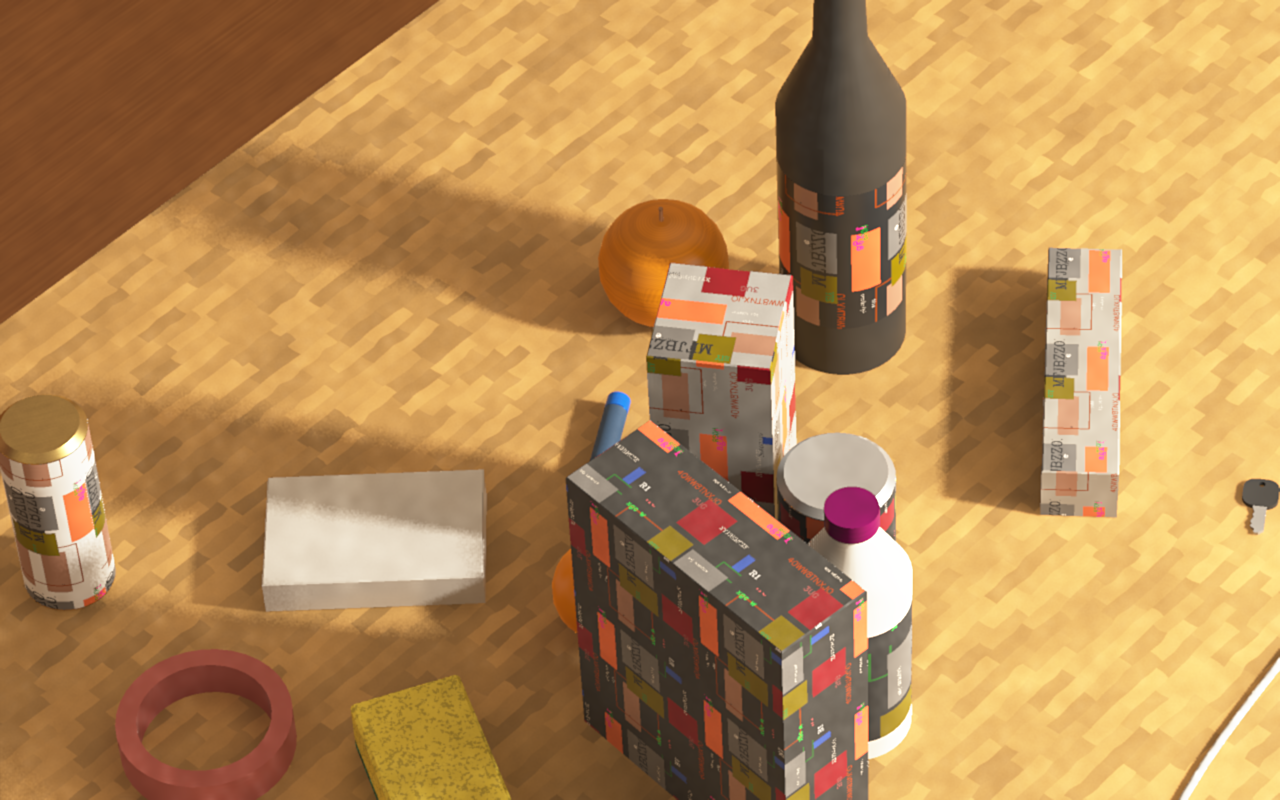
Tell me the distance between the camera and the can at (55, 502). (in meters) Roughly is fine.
It's about 2.6 m away.

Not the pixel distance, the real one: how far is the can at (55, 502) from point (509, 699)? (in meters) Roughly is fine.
I get 0.3 m.

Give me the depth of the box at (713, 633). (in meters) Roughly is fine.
Estimated at 2.4 m.

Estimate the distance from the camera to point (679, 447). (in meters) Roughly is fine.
Close to 2.4 m.

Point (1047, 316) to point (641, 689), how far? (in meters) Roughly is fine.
The distance is about 0.4 m.

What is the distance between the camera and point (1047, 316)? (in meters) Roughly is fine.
The depth is 2.7 m.

